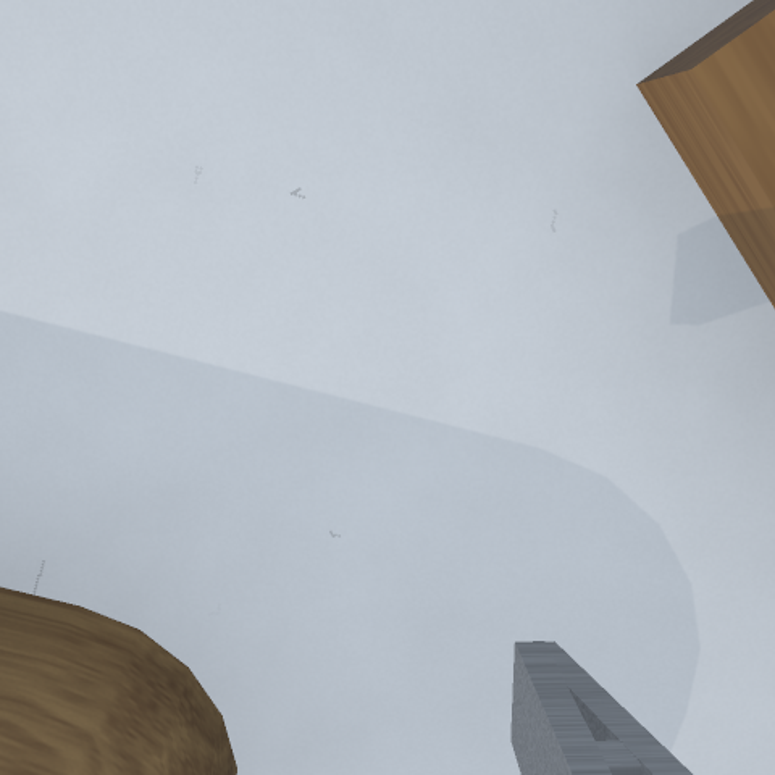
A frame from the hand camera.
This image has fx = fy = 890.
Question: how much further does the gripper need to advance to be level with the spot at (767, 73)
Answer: ~1.3 inches.

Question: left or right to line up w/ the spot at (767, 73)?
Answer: Right.

